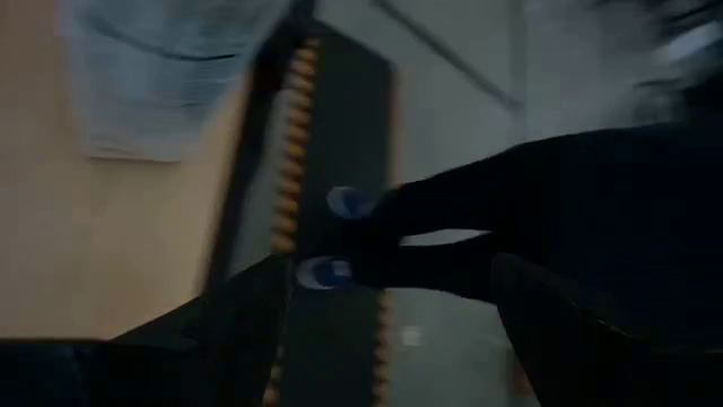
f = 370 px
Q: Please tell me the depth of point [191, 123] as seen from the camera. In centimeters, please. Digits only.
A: 26.2
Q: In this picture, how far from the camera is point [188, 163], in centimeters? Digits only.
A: 26.2
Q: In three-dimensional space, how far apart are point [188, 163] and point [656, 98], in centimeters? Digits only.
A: 362.9
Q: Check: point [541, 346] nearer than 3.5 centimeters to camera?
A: no
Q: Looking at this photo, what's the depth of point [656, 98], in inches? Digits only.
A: 111.7
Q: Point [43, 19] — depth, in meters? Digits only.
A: 0.219
